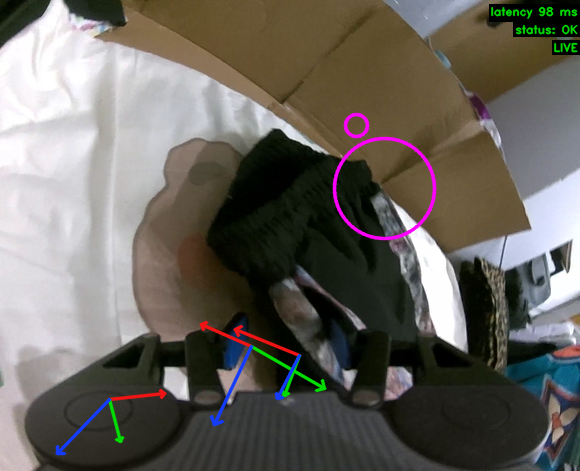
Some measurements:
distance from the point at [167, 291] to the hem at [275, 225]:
80 mm
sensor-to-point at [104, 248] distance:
139 mm
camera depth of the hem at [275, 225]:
159 mm
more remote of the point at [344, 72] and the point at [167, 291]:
the point at [344, 72]
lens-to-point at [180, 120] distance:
207 mm
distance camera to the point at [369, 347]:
83 mm
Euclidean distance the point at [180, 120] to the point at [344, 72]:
228 mm
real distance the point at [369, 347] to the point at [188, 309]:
118 mm
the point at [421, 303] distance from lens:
322 mm
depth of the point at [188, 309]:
158 mm
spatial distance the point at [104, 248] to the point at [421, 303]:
354 mm
